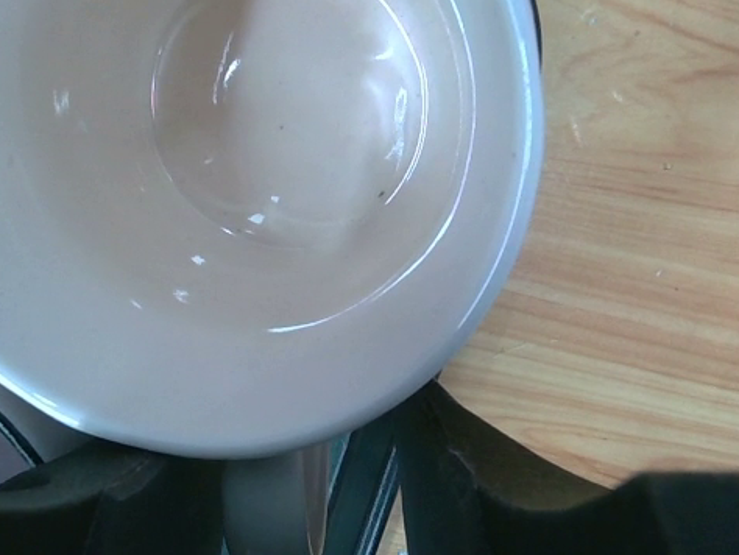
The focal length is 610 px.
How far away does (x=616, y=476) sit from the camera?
185 mm

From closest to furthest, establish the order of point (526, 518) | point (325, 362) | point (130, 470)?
point (526, 518), point (130, 470), point (325, 362)

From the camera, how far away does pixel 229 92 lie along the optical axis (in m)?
0.145

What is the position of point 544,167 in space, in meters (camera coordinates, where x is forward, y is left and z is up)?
(0.158, -0.045, 0.028)

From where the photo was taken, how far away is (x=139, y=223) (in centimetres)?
12.0

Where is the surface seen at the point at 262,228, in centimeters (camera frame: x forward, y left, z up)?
(15.1, 2.7, 1.2)

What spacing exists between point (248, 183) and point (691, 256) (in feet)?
0.384

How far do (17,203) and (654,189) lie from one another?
0.474 feet

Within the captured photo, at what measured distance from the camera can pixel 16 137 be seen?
0.315 feet

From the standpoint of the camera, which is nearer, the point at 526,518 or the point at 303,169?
the point at 526,518

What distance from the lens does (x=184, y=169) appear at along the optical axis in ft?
0.479

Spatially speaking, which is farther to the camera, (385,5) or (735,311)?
(735,311)

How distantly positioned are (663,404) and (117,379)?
0.501 ft

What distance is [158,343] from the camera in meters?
0.096

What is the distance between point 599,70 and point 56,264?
0.129 m

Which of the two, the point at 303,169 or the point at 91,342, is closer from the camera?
the point at 91,342

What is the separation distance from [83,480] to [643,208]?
0.144 metres

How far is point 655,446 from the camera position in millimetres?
181

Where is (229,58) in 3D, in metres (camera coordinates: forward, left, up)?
(0.143, 0.033, 0.052)

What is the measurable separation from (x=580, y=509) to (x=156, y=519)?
58 mm

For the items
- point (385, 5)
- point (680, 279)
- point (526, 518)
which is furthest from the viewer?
point (680, 279)

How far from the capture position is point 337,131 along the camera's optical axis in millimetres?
148

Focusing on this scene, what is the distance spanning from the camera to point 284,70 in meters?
0.144
